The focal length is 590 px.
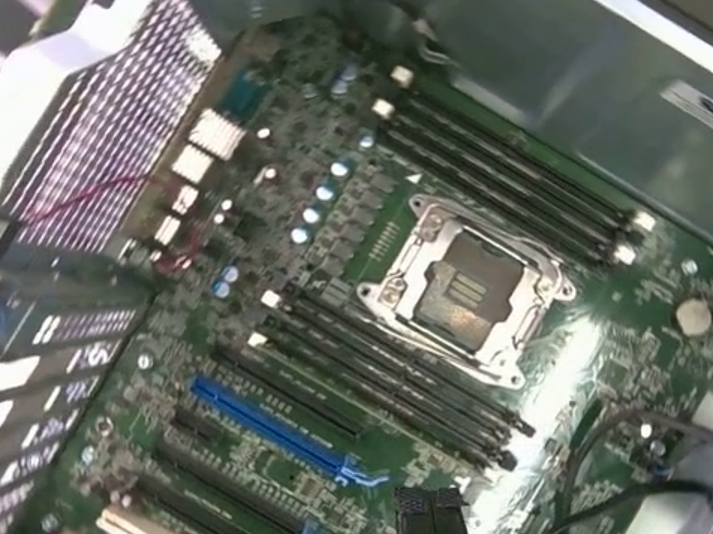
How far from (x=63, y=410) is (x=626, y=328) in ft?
0.972

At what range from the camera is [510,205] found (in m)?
0.319

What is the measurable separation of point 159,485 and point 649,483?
266 mm

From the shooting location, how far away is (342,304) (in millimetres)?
321

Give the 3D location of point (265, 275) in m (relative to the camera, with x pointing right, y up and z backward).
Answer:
(-0.049, -0.005, -0.324)

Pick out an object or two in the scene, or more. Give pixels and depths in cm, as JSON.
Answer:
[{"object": "socket", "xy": [466, 289], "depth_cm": 31.6}]

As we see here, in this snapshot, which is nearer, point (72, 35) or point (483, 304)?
point (72, 35)

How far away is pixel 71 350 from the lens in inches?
10.51

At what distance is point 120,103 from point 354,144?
126 mm

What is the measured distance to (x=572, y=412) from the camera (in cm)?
31.2

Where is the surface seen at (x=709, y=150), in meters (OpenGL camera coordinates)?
(0.144, 0.048, -0.232)

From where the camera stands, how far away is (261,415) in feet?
1.019

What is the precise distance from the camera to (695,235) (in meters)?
0.313

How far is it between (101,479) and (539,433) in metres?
0.240

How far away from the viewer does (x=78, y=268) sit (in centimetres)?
27.6

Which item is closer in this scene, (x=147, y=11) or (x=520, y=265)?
(x=147, y=11)

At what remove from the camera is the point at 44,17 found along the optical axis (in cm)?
26.9

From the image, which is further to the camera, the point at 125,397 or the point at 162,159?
the point at 125,397
